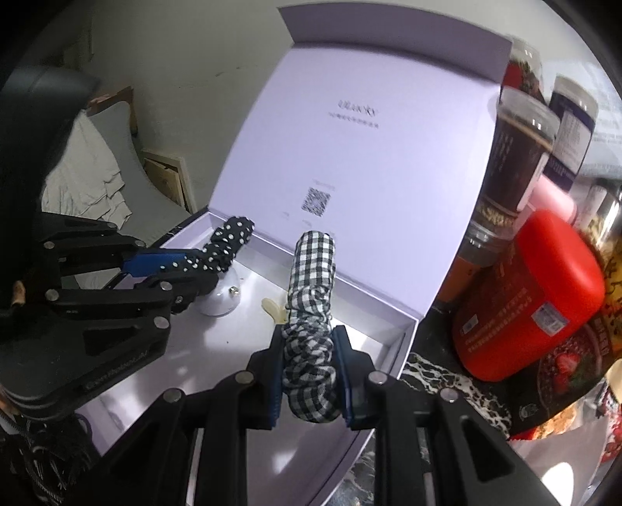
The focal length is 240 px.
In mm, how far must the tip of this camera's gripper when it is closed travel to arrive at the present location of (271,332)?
85

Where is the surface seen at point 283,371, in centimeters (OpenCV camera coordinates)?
(-1.0, 4.1, 9.0)

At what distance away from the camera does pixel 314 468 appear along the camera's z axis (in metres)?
0.131

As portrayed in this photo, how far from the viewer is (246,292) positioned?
230 millimetres

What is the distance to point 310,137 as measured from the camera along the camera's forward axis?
0.178m

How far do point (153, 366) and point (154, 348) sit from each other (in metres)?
0.130

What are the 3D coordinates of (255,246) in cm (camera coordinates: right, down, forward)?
(-4.8, -2.1, 21.4)

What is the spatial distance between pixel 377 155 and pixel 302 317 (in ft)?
0.433

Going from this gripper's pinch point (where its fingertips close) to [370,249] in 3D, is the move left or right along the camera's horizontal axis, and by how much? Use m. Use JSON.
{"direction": "right", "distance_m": 0.043}

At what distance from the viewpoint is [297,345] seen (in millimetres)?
92

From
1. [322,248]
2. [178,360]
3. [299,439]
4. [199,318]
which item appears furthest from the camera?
[199,318]

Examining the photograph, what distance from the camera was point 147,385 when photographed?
158mm

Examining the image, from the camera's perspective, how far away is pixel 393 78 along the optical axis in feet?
0.481

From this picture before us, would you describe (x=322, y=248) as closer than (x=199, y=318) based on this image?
Yes

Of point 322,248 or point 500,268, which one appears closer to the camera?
point 322,248

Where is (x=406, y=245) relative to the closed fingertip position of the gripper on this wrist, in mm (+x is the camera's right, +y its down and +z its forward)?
(67, -53, 29)

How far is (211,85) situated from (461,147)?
22.13 inches

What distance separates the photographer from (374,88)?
0.505 feet

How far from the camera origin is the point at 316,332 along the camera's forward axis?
96 mm

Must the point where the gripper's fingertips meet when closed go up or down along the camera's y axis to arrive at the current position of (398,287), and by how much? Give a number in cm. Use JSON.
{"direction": "up", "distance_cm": 2.4}

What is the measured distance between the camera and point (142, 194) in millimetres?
671

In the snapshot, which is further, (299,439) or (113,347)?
(299,439)

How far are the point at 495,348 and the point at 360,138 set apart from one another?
0.204 metres

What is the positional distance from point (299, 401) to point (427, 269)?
0.123 meters

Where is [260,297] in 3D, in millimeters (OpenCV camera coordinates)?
(-46, 27, 226)

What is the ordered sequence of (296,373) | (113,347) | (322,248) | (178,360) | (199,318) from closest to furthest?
(113,347), (296,373), (322,248), (178,360), (199,318)

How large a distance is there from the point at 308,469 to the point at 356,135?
257 mm
